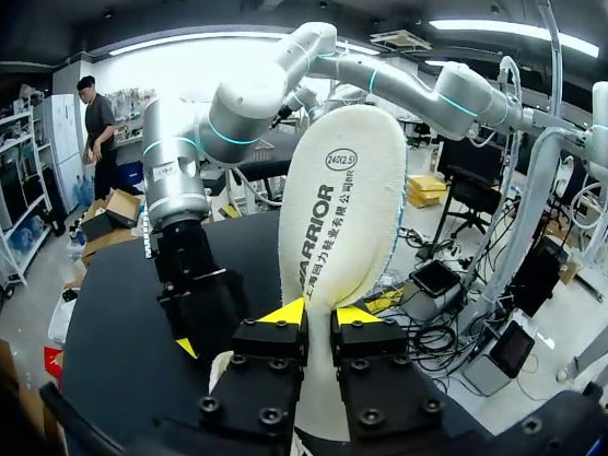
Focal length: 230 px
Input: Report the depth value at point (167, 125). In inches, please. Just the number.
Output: 11.3
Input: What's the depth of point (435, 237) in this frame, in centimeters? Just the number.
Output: 161.6
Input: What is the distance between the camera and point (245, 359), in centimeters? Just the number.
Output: 7.0
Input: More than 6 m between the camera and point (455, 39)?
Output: nope
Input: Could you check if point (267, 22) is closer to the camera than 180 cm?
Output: nope
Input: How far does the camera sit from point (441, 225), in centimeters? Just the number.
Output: 155.7
